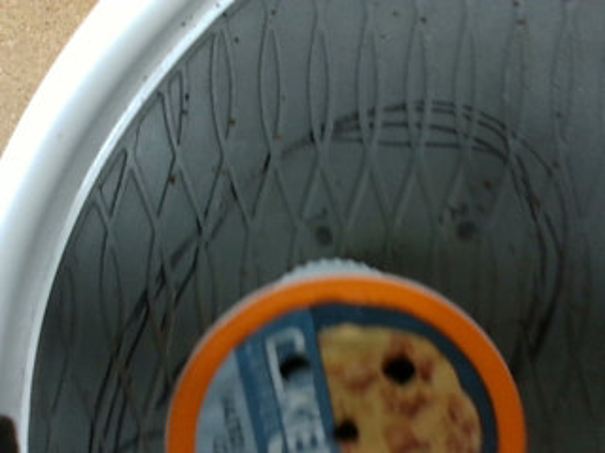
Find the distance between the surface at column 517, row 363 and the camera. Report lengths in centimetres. about 12.6 cm
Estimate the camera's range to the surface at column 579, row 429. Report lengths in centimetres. about 12.7 cm
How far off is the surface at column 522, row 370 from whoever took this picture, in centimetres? about 12.6 cm
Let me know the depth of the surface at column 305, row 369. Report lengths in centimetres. about 8.4 cm
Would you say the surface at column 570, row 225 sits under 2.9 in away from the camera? no
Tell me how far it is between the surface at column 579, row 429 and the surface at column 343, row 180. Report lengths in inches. about 3.0 in
